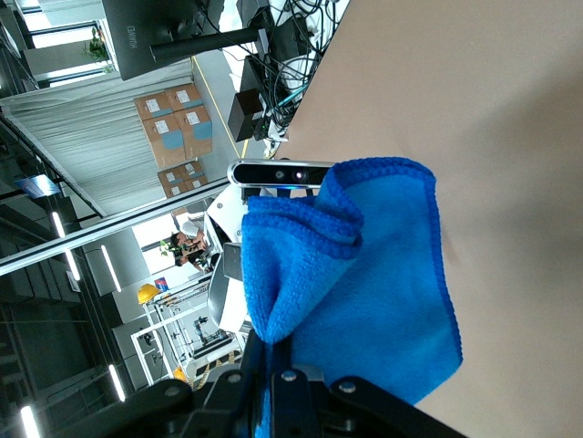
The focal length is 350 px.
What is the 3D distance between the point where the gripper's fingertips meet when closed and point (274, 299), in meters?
0.023

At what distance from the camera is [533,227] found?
1.602 ft

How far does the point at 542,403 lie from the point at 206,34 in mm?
1207

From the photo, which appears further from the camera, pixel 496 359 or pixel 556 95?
pixel 496 359

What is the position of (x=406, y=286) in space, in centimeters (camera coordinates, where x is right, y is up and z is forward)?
(5.5, -3.2, 17.1)

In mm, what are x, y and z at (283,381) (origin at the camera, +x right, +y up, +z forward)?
(-3, -52, 113)

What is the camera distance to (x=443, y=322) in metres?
0.174

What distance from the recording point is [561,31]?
0.381 m

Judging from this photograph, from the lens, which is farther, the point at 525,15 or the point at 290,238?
the point at 525,15

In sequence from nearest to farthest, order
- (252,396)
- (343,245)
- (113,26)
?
(252,396) < (343,245) < (113,26)

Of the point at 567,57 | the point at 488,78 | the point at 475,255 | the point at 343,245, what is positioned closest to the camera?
the point at 343,245

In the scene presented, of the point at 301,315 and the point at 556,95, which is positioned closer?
the point at 301,315

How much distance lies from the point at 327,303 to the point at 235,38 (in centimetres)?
103.3

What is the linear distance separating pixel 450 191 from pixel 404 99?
183 mm

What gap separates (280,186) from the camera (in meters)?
0.264

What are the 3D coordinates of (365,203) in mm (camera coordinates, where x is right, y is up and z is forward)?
(35, 8, 171)

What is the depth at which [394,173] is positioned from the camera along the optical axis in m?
0.173

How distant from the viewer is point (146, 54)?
3.295 ft

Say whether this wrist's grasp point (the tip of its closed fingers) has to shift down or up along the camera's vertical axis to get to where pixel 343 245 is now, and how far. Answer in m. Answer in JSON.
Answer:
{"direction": "up", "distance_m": 0.049}

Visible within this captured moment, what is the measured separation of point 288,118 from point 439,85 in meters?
0.594

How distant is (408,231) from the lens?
173mm

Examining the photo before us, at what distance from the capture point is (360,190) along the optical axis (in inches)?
6.73

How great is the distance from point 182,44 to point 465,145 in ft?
2.688

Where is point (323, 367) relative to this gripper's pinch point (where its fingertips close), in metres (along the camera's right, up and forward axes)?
(0.025, -0.010, 0.003)

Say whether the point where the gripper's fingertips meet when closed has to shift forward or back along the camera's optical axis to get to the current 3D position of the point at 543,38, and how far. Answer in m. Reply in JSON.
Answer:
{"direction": "forward", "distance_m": 0.234}

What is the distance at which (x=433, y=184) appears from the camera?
177mm

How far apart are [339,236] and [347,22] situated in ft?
2.201
